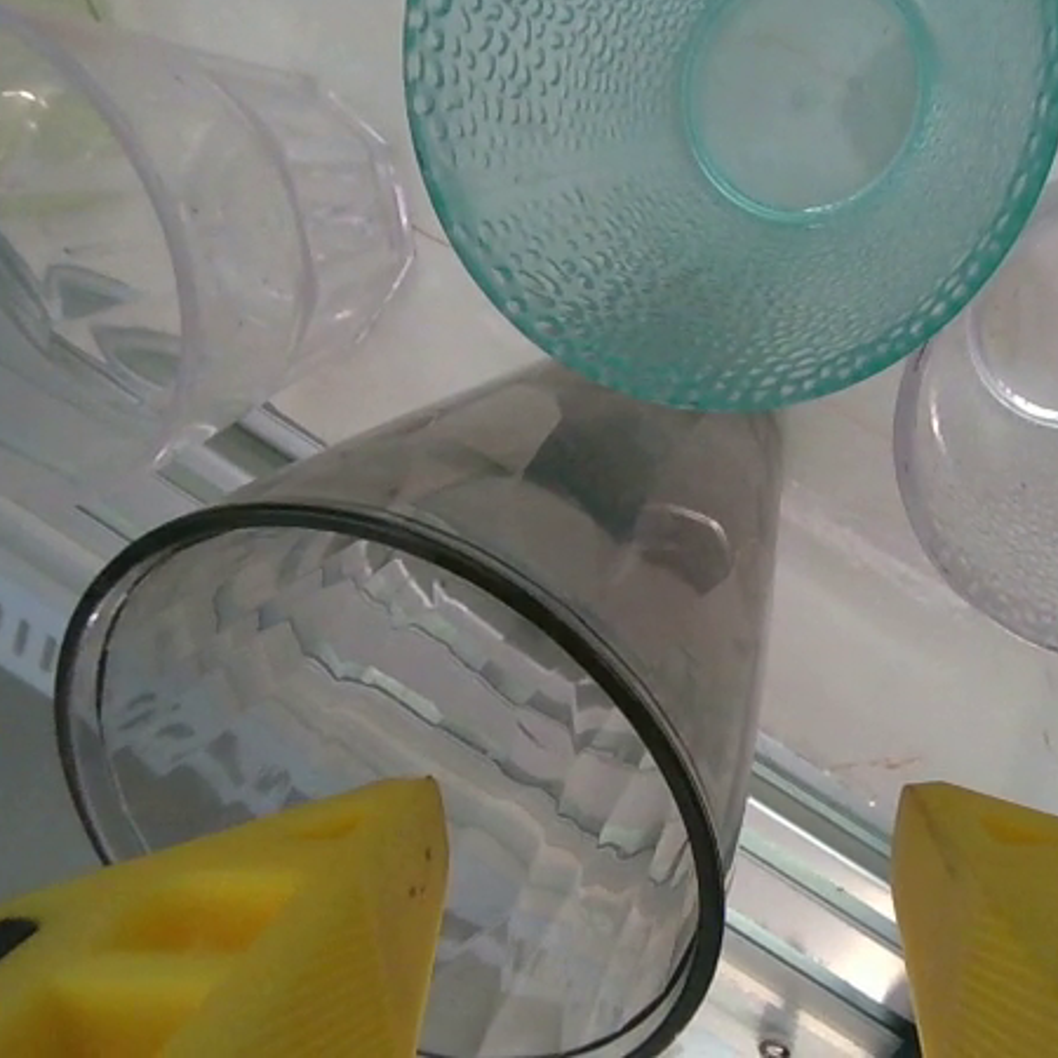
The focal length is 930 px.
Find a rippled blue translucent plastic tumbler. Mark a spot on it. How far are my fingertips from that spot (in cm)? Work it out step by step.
Where the fingertips would meet: pixel (669, 824), depth ≈ 9.4 cm
Rippled blue translucent plastic tumbler: pixel (732, 158), depth ≈ 19.8 cm
Ahead = object depth - fingertip depth = 19.8 - 9.4 = 10.4 cm
Right of the fingertips ≈ 1.5 cm
Down from the fingertips ≈ -10.6 cm
Distance = √(ahead² + right² + down²) = √(10.4² + 1.5² + (-10.6)²) = 14.9 cm
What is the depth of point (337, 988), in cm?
6.6
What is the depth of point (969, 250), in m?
0.10
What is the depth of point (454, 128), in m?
0.12
